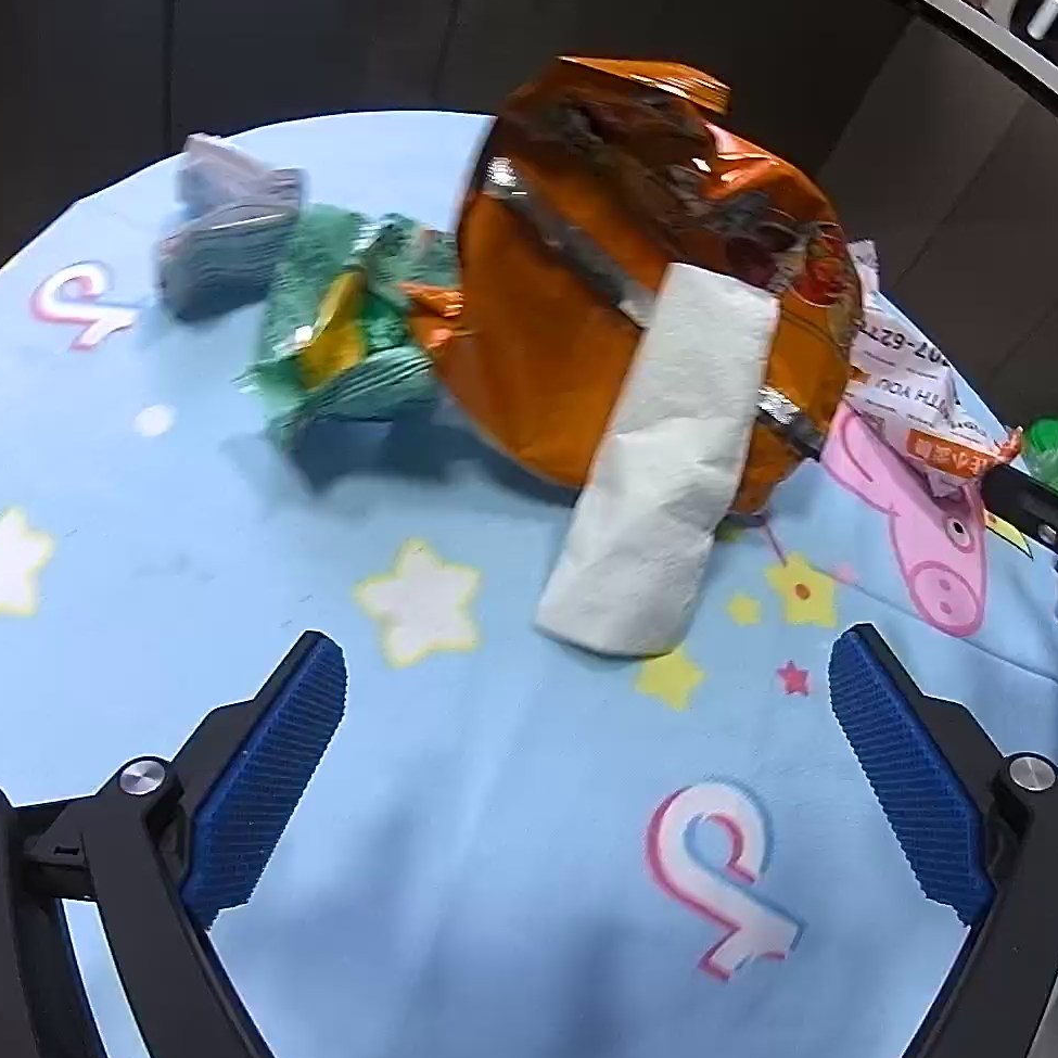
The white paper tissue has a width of 4.2 cm.
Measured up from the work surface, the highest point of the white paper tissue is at 7.5 cm.
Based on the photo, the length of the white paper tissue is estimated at 11.8 cm.
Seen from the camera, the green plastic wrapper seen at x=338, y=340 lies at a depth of 18.6 cm.
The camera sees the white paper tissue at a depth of 19.0 cm.
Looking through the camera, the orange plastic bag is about 18.4 cm away.
